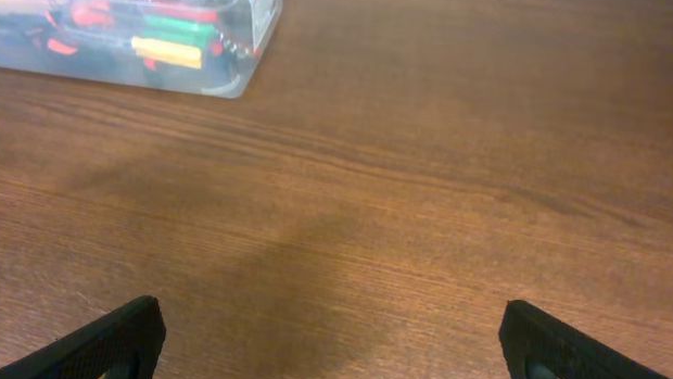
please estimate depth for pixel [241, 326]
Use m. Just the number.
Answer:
0.198
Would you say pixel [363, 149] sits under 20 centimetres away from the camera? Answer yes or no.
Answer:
No
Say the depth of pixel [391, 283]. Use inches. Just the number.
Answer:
8.6
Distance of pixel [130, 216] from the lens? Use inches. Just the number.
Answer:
9.2
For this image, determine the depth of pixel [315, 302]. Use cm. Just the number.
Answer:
20.9
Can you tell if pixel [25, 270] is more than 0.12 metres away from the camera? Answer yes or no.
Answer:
Yes
